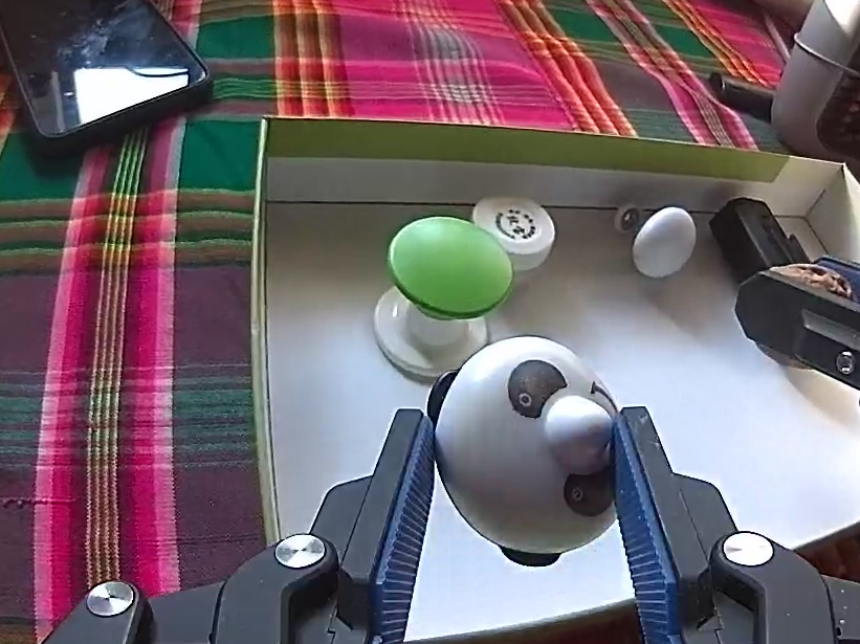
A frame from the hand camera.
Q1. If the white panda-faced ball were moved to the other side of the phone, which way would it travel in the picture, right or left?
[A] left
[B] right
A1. [A] left

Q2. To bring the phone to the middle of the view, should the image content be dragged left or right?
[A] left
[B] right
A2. [B] right

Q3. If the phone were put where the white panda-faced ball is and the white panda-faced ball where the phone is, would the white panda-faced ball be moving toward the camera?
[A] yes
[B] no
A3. [B] no

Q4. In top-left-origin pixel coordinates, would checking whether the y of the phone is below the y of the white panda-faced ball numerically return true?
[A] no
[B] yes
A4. [B] yes

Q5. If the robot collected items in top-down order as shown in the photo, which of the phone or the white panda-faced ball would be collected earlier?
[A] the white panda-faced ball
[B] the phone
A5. [B] the phone

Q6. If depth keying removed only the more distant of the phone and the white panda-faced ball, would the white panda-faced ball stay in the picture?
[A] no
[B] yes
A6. [B] yes

